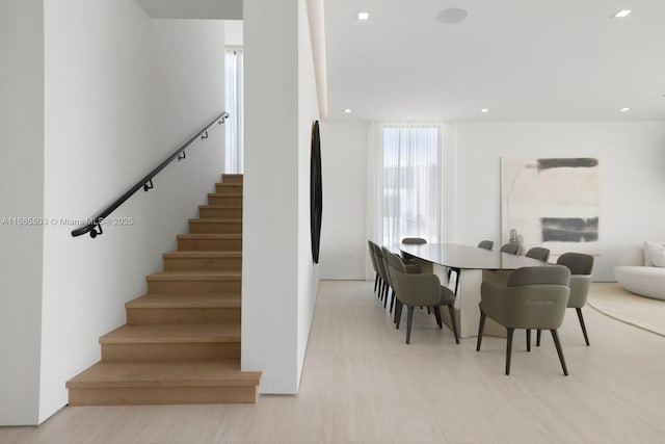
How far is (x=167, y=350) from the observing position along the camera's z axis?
2.36 metres

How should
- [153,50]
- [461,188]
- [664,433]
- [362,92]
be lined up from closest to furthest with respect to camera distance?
[664,433]
[153,50]
[362,92]
[461,188]

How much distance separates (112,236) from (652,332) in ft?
16.3

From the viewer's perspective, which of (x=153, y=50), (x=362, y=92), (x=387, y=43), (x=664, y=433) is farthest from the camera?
(x=362, y=92)

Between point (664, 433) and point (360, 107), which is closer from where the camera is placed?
point (664, 433)

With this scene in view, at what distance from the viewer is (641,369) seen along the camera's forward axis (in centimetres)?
271

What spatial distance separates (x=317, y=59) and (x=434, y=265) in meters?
2.73

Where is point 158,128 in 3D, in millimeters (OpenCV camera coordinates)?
(-1554, -835, 3201)

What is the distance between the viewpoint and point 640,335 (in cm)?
354

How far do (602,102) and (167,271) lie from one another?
6.51 m

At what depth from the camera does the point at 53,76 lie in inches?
76.7

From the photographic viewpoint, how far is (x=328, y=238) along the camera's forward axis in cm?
666

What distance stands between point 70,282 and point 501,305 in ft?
9.50

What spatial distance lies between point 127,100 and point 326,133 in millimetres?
4276

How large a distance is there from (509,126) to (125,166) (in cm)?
640

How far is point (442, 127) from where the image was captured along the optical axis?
664 cm

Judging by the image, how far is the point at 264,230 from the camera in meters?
2.21

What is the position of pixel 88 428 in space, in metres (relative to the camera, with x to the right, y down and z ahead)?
(-1.27, 1.07, 1.86)

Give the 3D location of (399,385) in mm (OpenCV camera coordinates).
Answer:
(449, 1094, 2404)

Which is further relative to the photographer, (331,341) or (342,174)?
(342,174)

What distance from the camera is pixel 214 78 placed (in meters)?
4.96

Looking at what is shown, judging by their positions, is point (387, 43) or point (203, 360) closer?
point (203, 360)

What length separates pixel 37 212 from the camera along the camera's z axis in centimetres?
189
